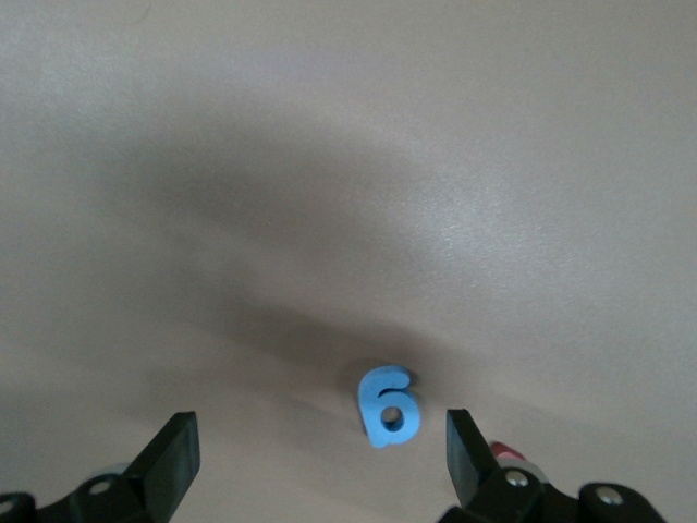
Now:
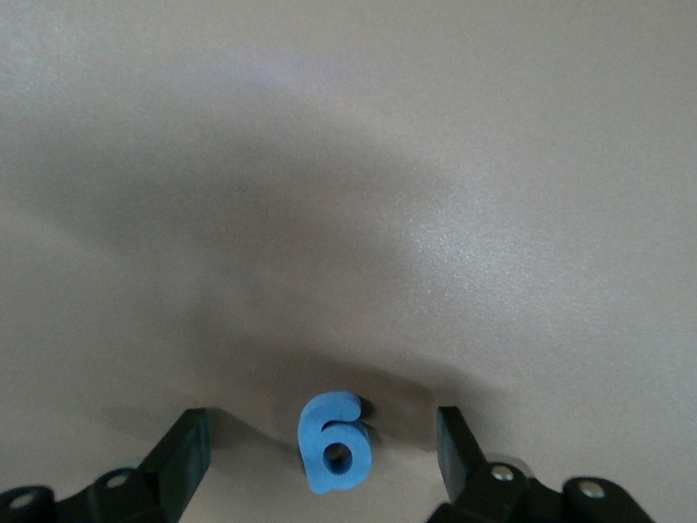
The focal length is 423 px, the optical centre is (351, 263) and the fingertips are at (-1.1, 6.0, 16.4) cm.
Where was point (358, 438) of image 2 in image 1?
[408, 402]
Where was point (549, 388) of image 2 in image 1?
[563, 354]
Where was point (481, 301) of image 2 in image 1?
[503, 285]
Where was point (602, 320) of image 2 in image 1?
[606, 296]
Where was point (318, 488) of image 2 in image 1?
[377, 443]
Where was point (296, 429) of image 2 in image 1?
[356, 396]
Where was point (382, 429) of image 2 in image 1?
[427, 395]
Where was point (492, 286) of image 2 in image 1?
[511, 272]
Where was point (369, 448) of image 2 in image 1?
[417, 410]
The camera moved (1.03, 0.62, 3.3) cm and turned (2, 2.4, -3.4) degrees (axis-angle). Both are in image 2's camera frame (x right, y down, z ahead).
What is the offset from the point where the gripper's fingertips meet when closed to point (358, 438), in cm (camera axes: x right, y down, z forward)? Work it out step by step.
Match in image 1: (408, 402)
Lens distortion: small
Corrected for the turn = (408, 402) rotated by (-2, -2.4, 3.4) degrees = (382, 421)
Parallax in x = 382 − 358 = 24 px
Pixels from centre = 382 − 351 = 31 px
Depth = (focal length × move right − pixels from centre × move ahead) / parallax = (423 × 1.03 − 31 × 3.3) / 24 = (435.69 − 102.3) / 24 = 333.39 / 24 = 13.9 cm
Right of the camera = (x − centre x) × depth / focal length = (358 − 351) × 13.9 / 423 = 0.2 cm
Down from the camera = (y − centre y) × depth / focal length = (438 − 263) × 13.9 / 423 = 5.8 cm
From the fingertips = (right, down, depth) − fingertips = (0.2, 5.8, 13.9) − (-1.1, 6.0, 16.4) = (1.3, -0.2, -2.5) cm
Between the fingers? yes
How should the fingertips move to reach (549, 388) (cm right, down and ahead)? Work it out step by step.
Match in image 1: (563, 354)
Lens distortion: small
Corrected for the turn = (563, 354) rotated by (-2, -2.4, 3.4) degrees = (537, 379)
Parallax in x = 537 − 549 = -12 px
Pixels from centre = 537 − 351 = 186 px
Depth = (focal length × move right − pixels from centre × move ahead) / parallax = (423 × 1.03 − 186 × 3.3) / (-12) = (435.69 − 613.8) / (-12) = -178.11 / (-12) = 14.8 cm
Right of the camera = (x − centre x) × depth / focal length = (549 − 351) × 14.8 / 423 = 6.9 cm
Down from the camera = (y − centre y) × depth / focal length = (388 − 263) × 14.8 / 423 = 4.4 cm
From the fingertips = (right, down, depth) − fingertips = (6.9, 4.4, 14.8) − (-1.1, 6.0, 16.4) = (8.0, -1.6, -1.6) cm
Between the fingers? no
